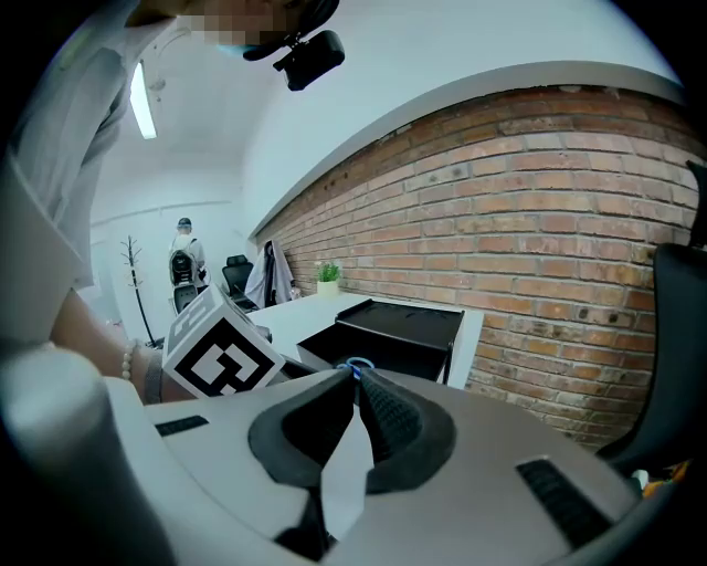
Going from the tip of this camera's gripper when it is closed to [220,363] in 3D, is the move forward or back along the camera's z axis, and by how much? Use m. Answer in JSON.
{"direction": "back", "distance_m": 0.020}

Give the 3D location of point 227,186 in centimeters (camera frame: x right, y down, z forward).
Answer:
(-240.0, -176.7, 233.9)

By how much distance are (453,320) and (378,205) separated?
0.594 m

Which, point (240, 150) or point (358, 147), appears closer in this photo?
point (358, 147)

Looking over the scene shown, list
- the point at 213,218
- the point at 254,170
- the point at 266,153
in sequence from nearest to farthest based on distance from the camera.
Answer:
the point at 266,153 < the point at 254,170 < the point at 213,218

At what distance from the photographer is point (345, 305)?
2.307ft

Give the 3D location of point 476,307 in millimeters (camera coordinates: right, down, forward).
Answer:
(400, 86, 487)

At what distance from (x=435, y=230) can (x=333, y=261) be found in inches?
26.13

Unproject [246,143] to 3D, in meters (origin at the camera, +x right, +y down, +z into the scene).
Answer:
(-1.917, -2.411, 2.053)

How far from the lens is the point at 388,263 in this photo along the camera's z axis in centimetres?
73.0

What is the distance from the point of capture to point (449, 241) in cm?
52.1

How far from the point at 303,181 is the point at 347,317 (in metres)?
0.968

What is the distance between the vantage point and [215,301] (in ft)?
0.324

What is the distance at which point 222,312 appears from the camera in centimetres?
9.1

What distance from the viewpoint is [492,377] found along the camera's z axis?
0.459 m

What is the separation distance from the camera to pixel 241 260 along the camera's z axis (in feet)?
8.356

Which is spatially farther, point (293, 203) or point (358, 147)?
point (293, 203)

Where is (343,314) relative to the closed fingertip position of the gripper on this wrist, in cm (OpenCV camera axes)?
(-2.7, 2.2, 27.5)

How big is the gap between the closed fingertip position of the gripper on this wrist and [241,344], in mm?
74

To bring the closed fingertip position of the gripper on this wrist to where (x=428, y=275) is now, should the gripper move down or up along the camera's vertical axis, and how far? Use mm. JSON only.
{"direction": "up", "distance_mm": 78}

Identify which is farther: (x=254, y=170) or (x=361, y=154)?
(x=254, y=170)

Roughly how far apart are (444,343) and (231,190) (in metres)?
3.733

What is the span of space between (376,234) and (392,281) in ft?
0.748

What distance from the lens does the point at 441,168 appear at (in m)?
0.477

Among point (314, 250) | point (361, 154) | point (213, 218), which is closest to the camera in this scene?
point (361, 154)

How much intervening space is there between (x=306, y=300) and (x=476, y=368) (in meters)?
0.823

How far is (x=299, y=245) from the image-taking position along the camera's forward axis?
53.87 inches
